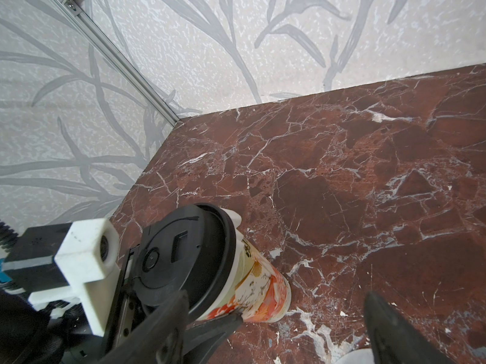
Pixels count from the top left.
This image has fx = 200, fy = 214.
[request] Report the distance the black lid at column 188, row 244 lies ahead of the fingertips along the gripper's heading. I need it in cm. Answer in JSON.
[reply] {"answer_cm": 5}
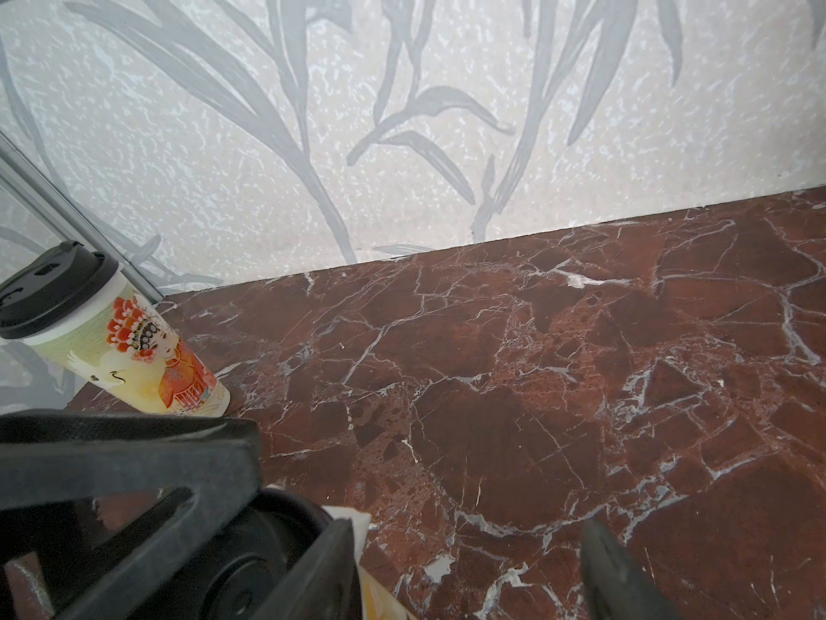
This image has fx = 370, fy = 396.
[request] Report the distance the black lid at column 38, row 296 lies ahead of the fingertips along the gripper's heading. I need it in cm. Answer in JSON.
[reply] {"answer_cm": 19}
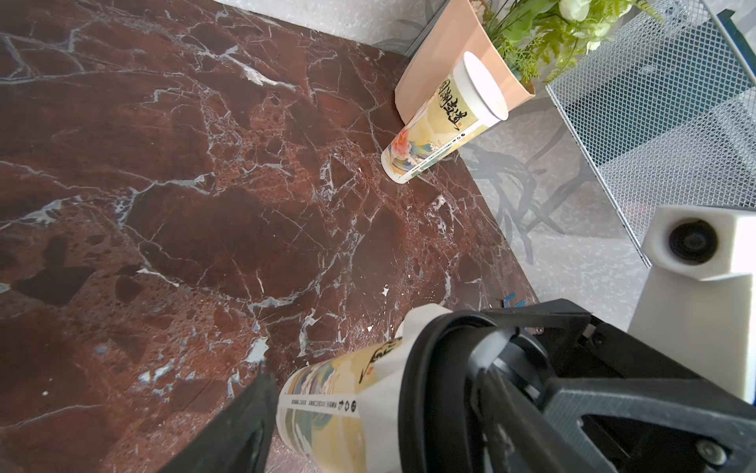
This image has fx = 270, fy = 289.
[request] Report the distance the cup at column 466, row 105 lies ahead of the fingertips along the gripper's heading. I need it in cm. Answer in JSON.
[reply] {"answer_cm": 28}
